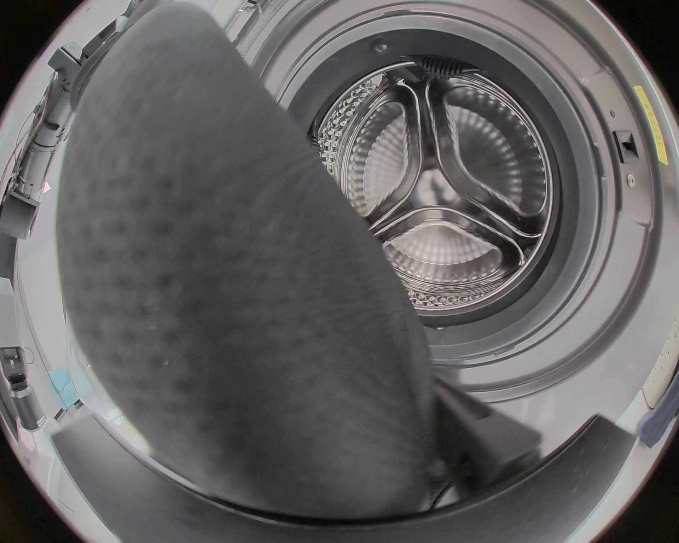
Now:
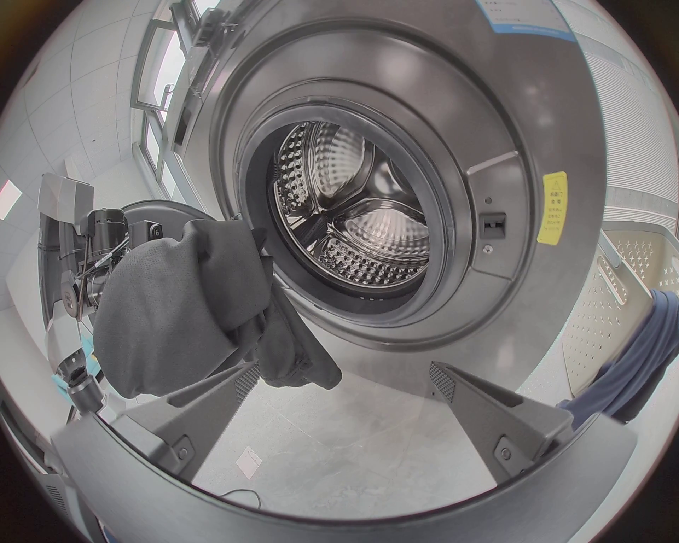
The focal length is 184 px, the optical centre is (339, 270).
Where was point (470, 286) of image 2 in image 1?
[621, 246]
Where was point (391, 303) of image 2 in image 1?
[489, 324]
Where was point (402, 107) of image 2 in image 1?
moved
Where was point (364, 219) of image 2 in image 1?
[406, 239]
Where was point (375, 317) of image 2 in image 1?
[469, 348]
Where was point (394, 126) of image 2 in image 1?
moved
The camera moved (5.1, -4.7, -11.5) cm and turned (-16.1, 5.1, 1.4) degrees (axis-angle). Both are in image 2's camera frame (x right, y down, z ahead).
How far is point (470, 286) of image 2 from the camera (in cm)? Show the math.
In image 1: (621, 246)
Lens distortion: too large to triangulate
Depth by eye ~ 15.8 cm
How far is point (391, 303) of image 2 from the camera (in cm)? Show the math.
In image 1: (489, 324)
Lens distortion: too large to triangulate
Depth by eye ~ 27.8 cm
